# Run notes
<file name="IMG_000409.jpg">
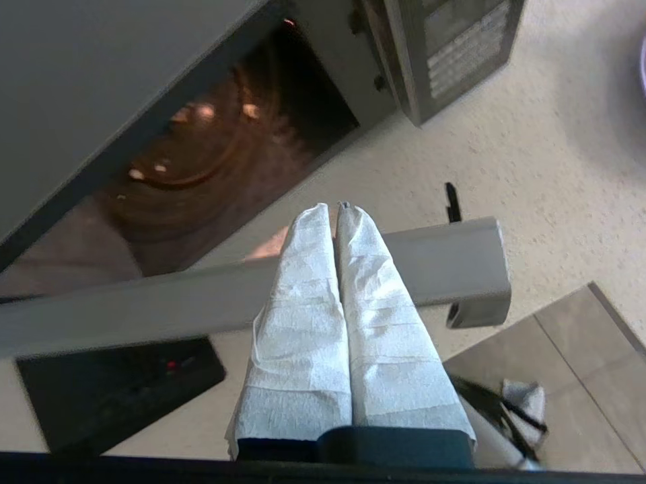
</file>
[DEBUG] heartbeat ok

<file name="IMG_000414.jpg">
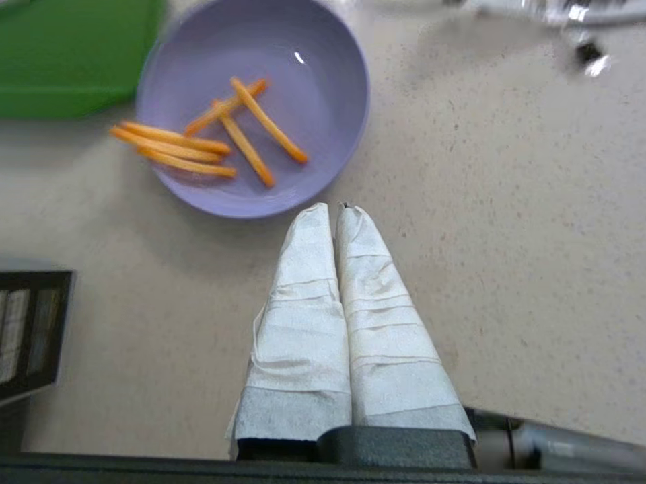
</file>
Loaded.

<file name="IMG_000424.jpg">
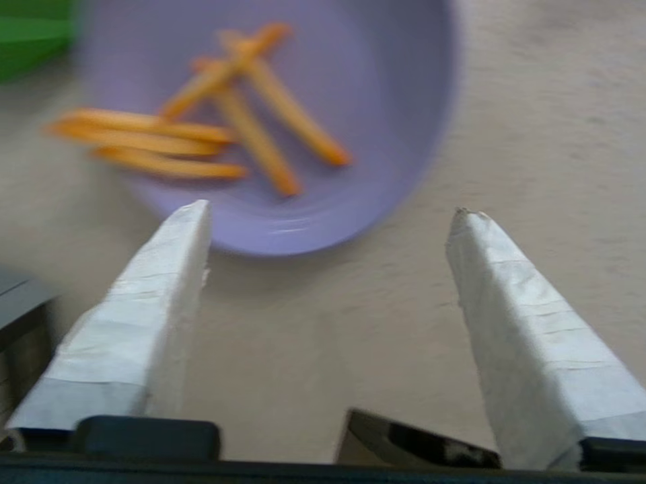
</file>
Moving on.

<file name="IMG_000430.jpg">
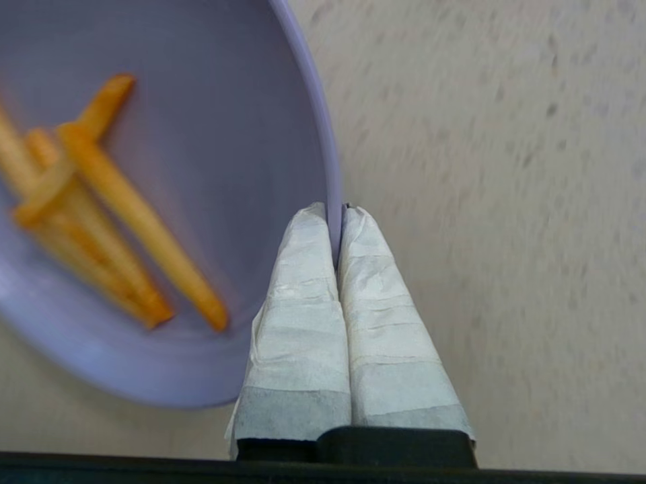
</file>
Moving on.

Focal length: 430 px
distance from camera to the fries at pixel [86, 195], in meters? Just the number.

0.178

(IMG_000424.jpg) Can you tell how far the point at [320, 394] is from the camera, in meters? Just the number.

0.311

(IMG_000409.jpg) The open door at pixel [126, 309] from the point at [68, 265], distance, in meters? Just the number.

0.277

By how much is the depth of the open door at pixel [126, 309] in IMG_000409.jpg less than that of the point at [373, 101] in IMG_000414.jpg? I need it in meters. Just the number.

0.144

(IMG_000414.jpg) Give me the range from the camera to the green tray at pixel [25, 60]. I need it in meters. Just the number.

0.393

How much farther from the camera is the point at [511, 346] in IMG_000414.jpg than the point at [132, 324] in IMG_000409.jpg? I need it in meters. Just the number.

0.117

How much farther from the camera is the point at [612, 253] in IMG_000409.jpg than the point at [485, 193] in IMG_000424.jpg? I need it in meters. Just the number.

0.170

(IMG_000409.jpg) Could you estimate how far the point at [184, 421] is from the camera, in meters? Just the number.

0.521

